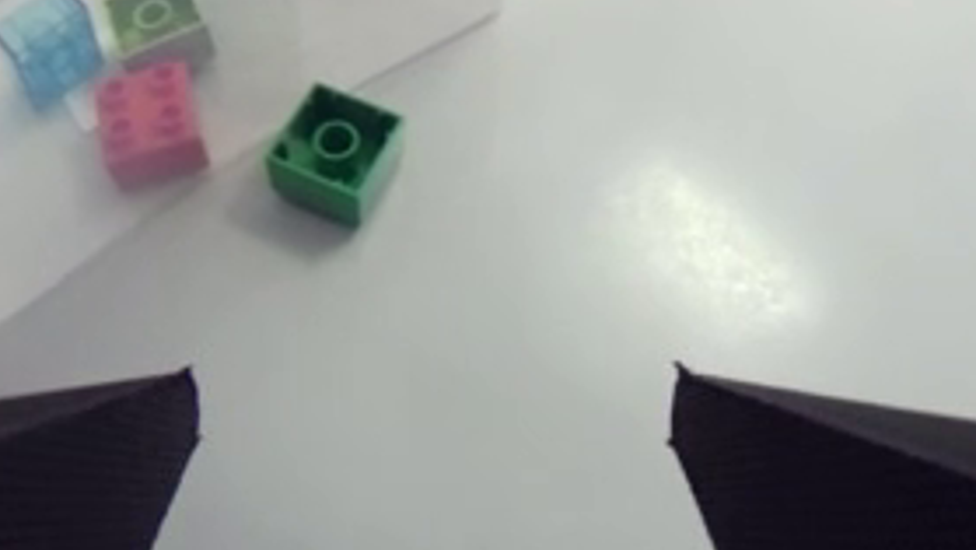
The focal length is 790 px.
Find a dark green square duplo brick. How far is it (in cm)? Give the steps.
Pixel: (337, 152)
Edges: (311, 207), (358, 98)
Apparent span = sqrt((358 - 311)^2 + (207 - 98)^2) = 119 px
Real span: about 3.7 cm
Depth = focal length * real span / apparent span = 790 * 3.7 / 119 = 24.6 cm
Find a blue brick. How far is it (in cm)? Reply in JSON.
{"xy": [50, 40], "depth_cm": 15.2}
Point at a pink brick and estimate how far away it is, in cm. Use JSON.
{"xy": [152, 117], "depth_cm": 20.1}
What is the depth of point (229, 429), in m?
0.21
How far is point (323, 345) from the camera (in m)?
0.23
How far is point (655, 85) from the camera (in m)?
0.28
